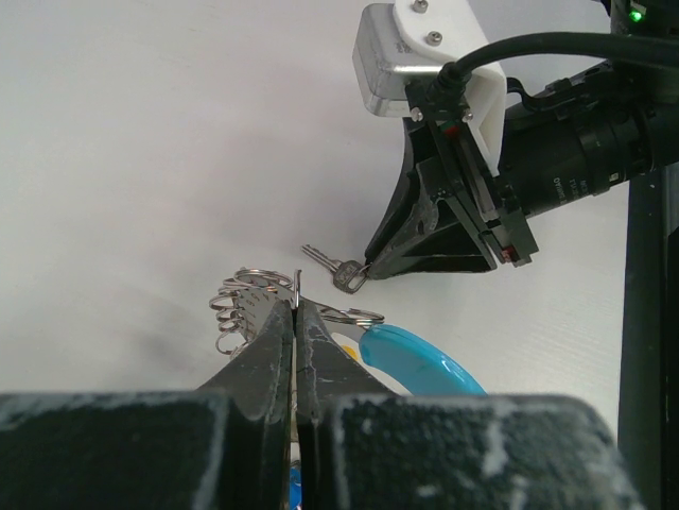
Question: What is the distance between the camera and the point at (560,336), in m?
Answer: 0.313 m

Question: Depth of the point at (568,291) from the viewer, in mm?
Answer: 333 mm

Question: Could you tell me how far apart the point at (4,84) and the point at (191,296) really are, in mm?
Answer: 309 mm

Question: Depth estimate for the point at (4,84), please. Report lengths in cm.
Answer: 41.0 cm

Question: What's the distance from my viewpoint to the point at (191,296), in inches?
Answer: 12.0 in

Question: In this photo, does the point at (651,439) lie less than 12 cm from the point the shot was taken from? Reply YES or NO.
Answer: NO

